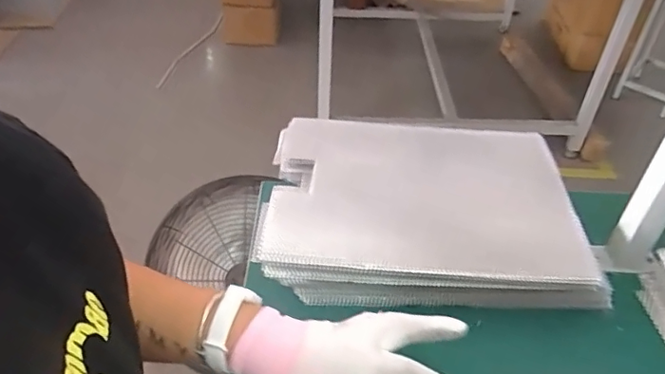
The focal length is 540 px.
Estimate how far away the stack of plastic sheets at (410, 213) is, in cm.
63.8
